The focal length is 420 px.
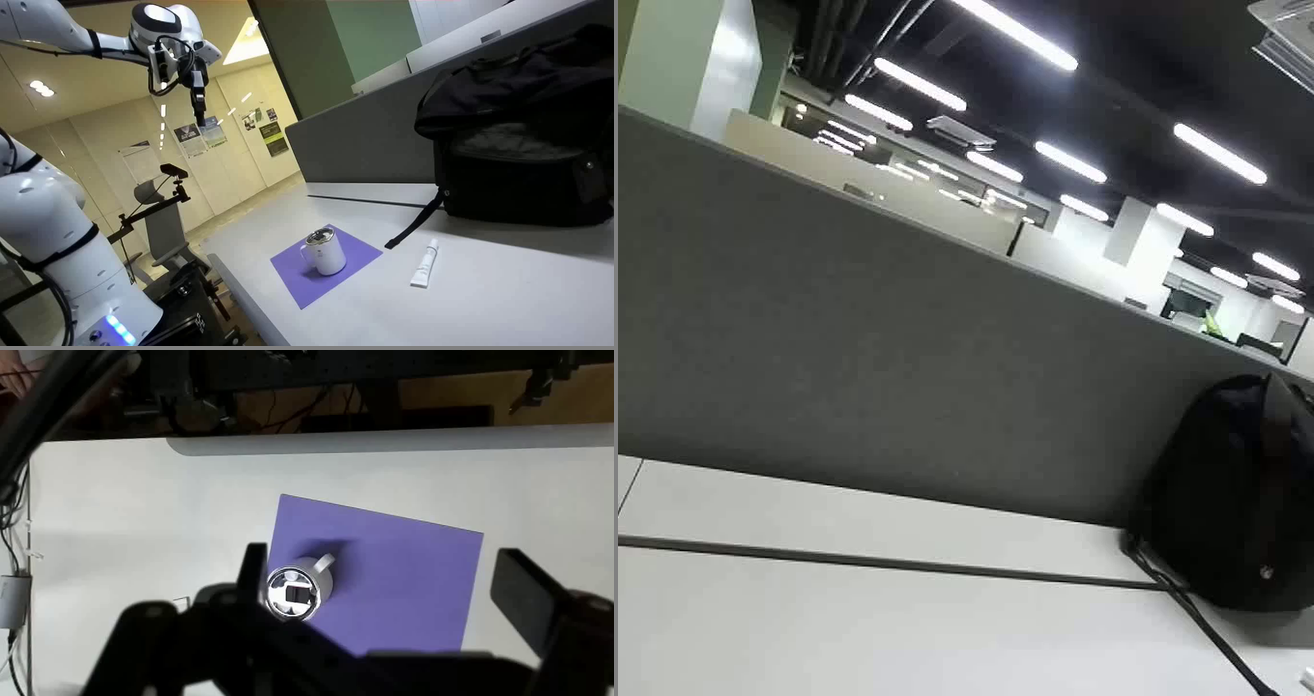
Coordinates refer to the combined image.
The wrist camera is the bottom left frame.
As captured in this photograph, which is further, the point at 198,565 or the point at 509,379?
the point at 509,379

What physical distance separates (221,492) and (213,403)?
0.152 metres

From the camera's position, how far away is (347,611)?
2.269ft

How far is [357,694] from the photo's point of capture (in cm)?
7.4

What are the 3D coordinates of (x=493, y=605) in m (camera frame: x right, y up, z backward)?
(0.280, -0.125, -0.638)

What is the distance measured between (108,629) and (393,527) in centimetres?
57.5

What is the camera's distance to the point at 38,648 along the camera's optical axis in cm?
85.5

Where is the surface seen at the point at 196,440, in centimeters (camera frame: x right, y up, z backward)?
(-19.7, 14.6, -74.3)

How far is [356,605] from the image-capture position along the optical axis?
27.08 inches

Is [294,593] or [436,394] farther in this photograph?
[436,394]

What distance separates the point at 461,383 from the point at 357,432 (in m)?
0.812

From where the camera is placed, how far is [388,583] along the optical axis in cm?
67.3

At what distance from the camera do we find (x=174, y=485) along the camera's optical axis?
75.9cm

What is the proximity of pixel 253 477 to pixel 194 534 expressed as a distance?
15.2 cm

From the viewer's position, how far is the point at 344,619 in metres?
0.694

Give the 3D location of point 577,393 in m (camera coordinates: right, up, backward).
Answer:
(0.782, 0.376, -1.214)

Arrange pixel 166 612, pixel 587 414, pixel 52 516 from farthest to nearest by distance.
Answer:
pixel 587 414
pixel 52 516
pixel 166 612

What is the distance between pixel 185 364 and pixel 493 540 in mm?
534

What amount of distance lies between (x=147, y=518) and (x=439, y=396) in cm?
98.8

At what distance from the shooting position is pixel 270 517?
71.7 centimetres

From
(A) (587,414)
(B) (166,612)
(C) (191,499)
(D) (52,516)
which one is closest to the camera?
(B) (166,612)

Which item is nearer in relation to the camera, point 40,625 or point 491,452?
point 491,452

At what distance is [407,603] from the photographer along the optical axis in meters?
0.668
